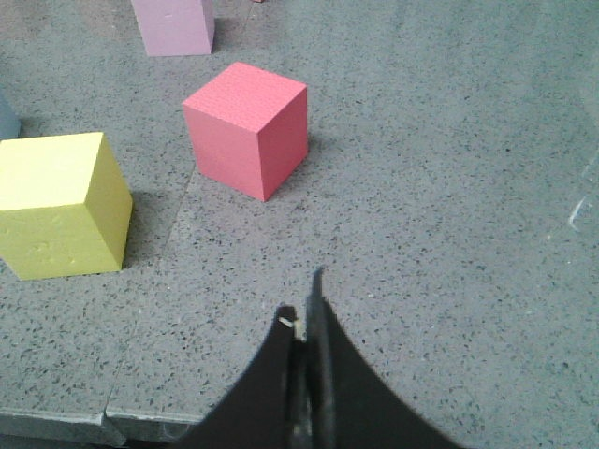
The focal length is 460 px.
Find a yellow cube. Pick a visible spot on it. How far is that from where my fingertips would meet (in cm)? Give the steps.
Where the fingertips would meet: pixel (308, 340), depth ≈ 11.7 cm
Yellow cube: pixel (65, 196), depth ≈ 24.4 cm
Ahead = object depth − fingertip depth = 24.4 − 11.7 = 12.7 cm
Right of the fingertips ≈ -12.4 cm
Down from the fingertips ≈ -4.1 cm
Total distance = √(ahead² + right² + down²) = √(12.7² + (-12.4)² + (-4.1)²) = 18.2 cm
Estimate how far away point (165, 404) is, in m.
0.231
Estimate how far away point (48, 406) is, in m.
0.232
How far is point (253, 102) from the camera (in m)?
0.299
